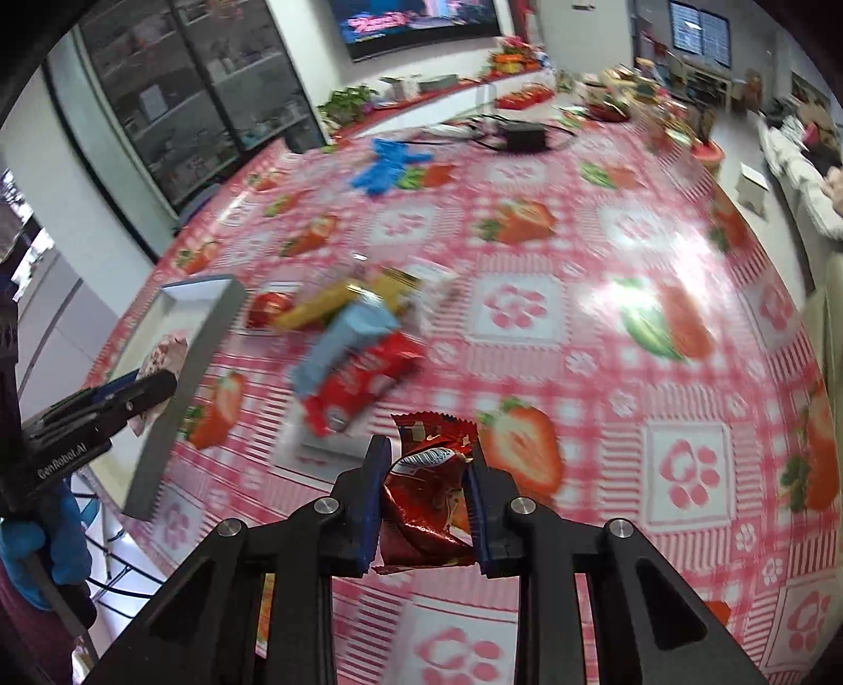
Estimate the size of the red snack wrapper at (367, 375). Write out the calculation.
Actual size ~ 9.2 cm
Edge pixels: (309, 425), (411, 338)
Size in pixels = sqrt((411 - 309)**2 + (425 - 338)**2) = 134 px
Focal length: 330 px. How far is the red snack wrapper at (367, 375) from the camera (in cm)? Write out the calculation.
Depth = focal length * actual size / size in pixels = 330 * 9.2 / 134 = 22.7 cm
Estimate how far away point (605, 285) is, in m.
0.23
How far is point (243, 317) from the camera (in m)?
0.31
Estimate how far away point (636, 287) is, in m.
0.22
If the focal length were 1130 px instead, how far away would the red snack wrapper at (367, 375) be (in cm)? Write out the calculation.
Depth = focal length * actual size / size in pixels = 1130 * 9.2 / 134 = 77.6 cm
